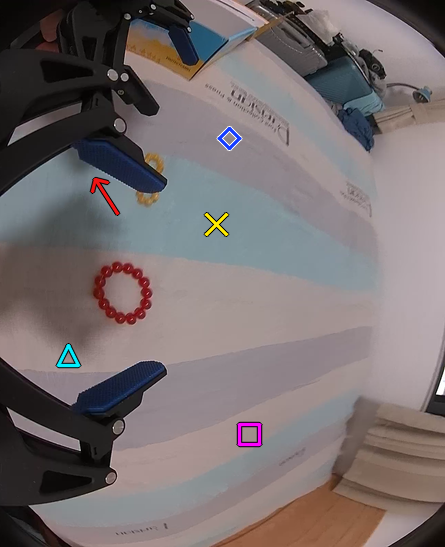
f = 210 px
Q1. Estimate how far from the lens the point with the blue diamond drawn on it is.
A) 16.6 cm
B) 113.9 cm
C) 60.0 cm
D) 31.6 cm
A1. D)

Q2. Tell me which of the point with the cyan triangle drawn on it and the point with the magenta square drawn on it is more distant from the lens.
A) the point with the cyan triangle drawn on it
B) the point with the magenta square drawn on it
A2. B)

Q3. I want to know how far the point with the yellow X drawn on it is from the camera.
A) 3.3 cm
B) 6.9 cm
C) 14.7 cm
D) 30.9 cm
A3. D)

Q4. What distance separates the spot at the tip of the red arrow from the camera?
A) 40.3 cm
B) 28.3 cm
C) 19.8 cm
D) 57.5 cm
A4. C)

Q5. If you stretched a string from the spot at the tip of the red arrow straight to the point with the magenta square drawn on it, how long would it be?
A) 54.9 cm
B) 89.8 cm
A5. A)

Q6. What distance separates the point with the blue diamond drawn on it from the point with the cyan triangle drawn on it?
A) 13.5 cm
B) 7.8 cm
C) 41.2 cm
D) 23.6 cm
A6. C)

